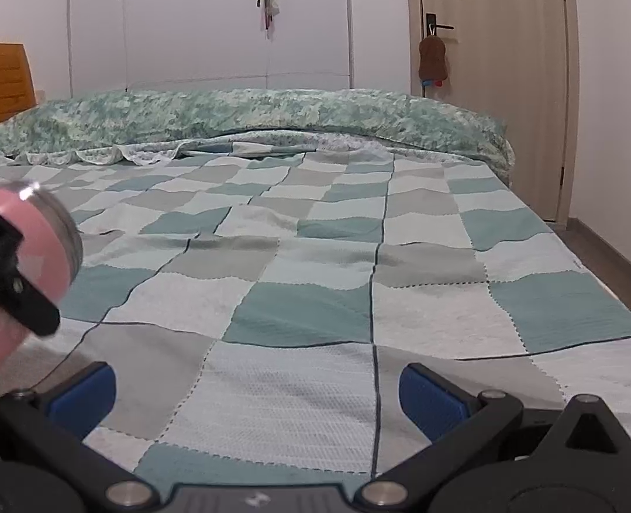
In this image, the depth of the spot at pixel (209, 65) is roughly 219cm.
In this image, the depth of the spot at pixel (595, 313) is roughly 27cm.
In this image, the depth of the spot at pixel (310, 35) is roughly 207cm.
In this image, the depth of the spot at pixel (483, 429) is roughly 8cm.
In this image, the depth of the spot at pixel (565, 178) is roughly 211cm.
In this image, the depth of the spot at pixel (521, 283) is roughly 33cm.
